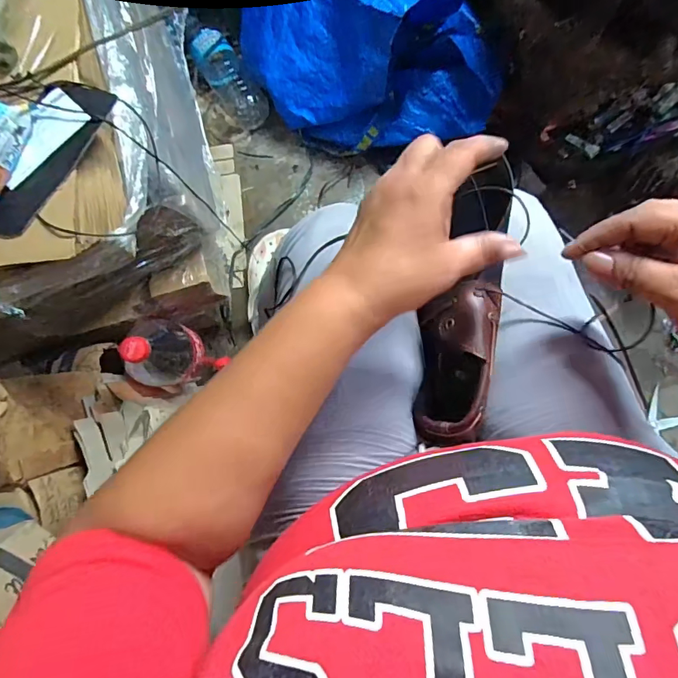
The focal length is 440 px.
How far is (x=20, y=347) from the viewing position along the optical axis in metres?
0.570

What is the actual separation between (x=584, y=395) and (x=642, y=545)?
0.182m

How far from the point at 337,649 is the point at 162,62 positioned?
67.0 cm

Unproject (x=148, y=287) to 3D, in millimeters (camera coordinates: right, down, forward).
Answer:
(-267, -72, 621)

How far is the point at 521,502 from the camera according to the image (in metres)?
0.217

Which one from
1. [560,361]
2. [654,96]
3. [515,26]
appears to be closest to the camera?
[560,361]

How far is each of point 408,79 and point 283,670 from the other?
0.801 meters

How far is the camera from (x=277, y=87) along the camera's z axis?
77.7 cm

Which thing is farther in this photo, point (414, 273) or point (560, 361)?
point (560, 361)

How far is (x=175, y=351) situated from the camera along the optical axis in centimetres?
61.8

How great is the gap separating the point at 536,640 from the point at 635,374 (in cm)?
73.8

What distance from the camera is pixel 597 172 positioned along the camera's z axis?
769 mm

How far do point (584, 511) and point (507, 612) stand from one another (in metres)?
0.085

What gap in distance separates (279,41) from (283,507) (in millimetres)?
752

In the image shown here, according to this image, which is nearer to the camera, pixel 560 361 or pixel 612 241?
pixel 612 241

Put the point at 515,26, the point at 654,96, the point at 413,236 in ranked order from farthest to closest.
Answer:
1. the point at 654,96
2. the point at 515,26
3. the point at 413,236

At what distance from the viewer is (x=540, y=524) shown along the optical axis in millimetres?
184

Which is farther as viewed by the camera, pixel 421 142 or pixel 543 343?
pixel 543 343

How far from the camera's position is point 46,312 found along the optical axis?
1.820 ft

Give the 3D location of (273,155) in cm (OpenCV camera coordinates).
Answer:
(-12.9, -36.3, 87.4)

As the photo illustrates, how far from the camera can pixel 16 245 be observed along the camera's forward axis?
36.6 cm

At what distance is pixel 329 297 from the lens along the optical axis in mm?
260

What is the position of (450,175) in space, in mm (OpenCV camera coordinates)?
(67, -98, 265)
